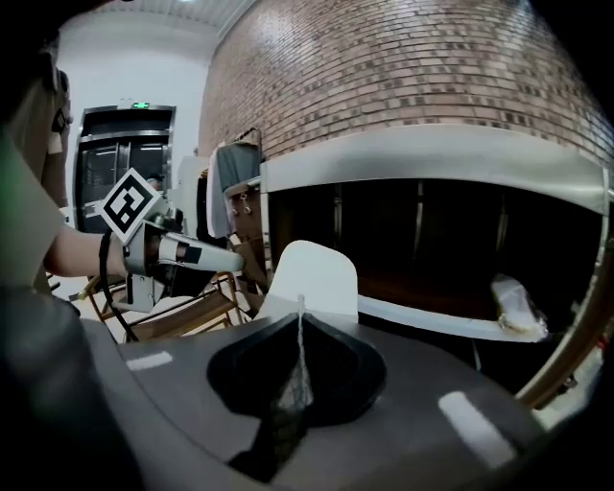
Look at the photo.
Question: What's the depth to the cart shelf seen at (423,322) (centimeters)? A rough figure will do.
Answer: It's about 20 centimeters away.

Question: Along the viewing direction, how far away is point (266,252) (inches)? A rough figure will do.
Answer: Approximately 15 inches.

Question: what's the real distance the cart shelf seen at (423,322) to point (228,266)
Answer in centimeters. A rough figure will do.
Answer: roughly 33 centimeters

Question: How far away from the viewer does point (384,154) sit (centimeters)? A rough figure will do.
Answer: 18 centimeters or so.

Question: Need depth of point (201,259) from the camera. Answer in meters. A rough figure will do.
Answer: That's 0.15 meters.

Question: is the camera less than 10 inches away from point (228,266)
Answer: Yes.

